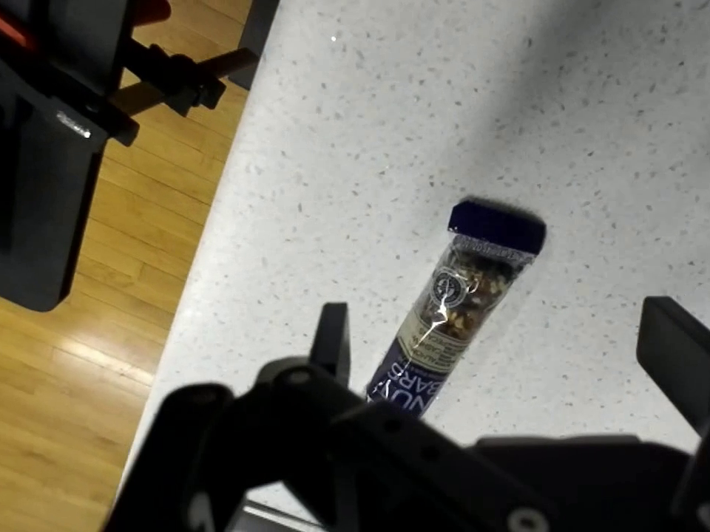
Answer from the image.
From the viewpoint of this photo, the nut bar at 452,314 is 261 mm away.
The z-distance from the camera to the surface at 132,368 is 1678 mm.
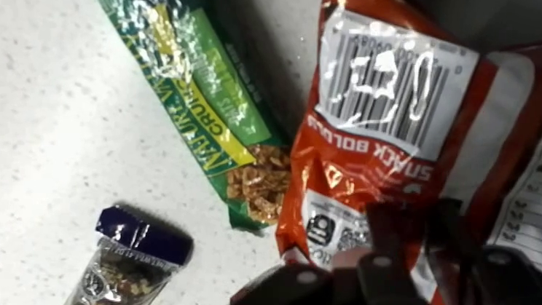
From the viewpoint of this photo, the red snack bag at 425,136 is 140 mm away.
The z-distance from the camera to the green bar at 184,70 is 199 mm.
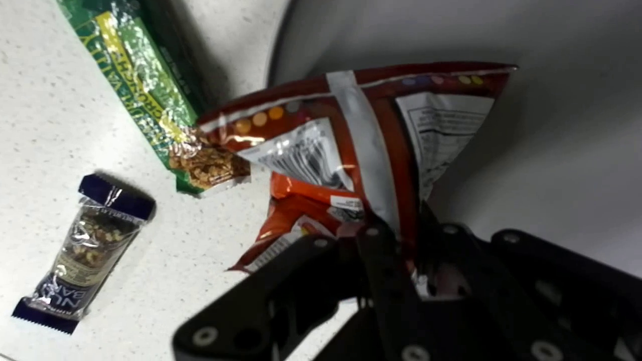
From the viewpoint of this photo, the bag at 369,140 is 133 mm away.
The z-distance from the camera to the surface at 523,62 is 175 mm.
